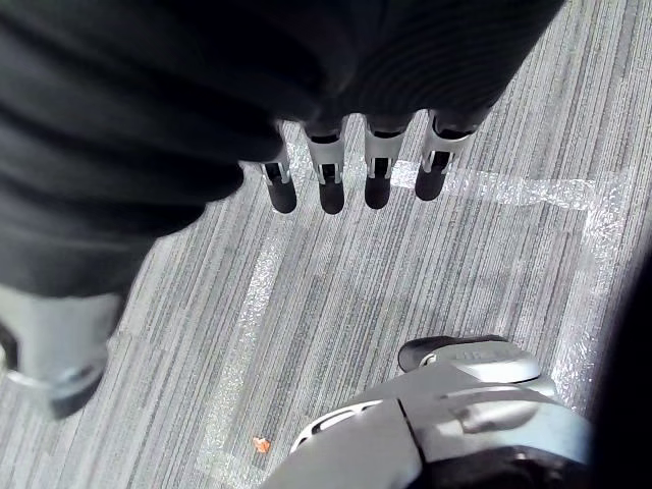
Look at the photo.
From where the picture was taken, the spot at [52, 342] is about 89mm away.
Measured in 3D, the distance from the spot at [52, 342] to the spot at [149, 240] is 44mm.
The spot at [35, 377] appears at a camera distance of 96mm.
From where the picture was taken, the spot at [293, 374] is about 568mm away.
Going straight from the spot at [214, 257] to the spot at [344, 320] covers 296mm.
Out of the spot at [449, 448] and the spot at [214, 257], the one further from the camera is the spot at [214, 257].
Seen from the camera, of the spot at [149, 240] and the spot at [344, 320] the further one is the spot at [344, 320].
